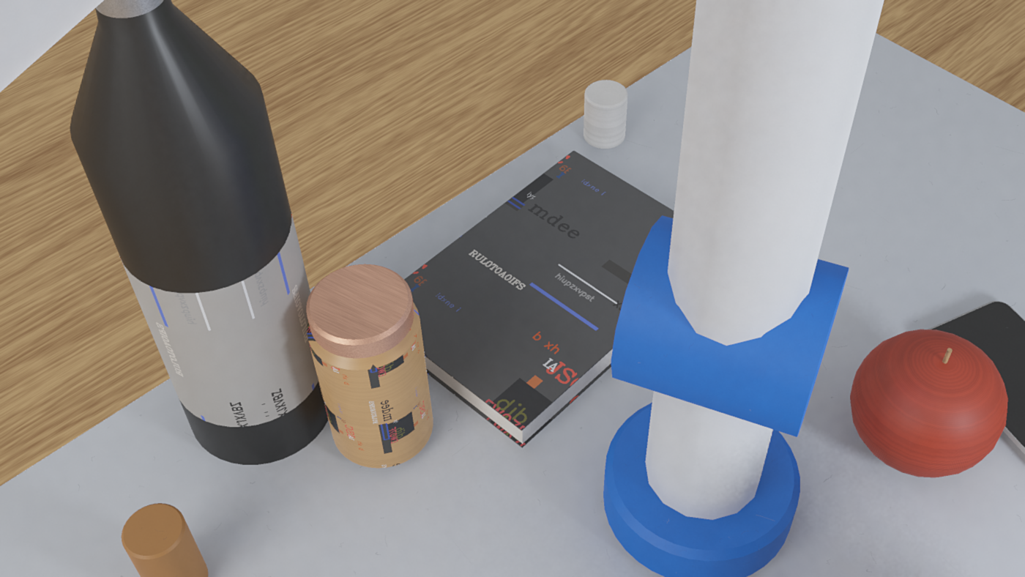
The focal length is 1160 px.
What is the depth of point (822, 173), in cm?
42.6
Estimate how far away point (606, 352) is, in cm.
70.6
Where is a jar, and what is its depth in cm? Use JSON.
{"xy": [370, 365], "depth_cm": 60.0}
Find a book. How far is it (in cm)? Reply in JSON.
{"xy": [534, 295], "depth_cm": 73.7}
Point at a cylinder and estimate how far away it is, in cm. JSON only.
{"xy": [162, 543], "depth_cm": 58.7}
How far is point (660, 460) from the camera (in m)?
0.598
